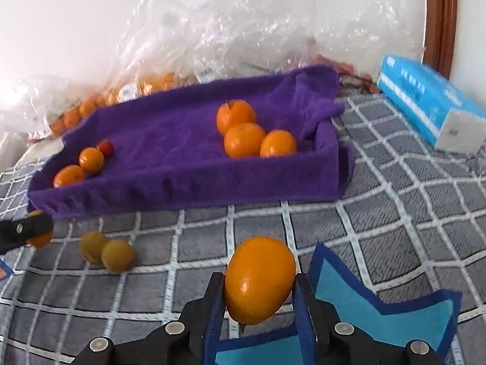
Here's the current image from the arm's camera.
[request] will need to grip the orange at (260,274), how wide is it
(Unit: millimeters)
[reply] I'd put it at 29 mm.
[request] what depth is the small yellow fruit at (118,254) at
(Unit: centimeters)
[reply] I'd say 16 cm.
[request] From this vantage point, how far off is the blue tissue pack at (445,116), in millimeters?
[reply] Estimated at 191 mm.
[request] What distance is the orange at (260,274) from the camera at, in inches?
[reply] 4 in, roughly.
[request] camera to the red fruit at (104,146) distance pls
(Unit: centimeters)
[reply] 27 cm or so.
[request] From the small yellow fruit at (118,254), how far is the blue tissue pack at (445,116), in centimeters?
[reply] Close to 32 cm.
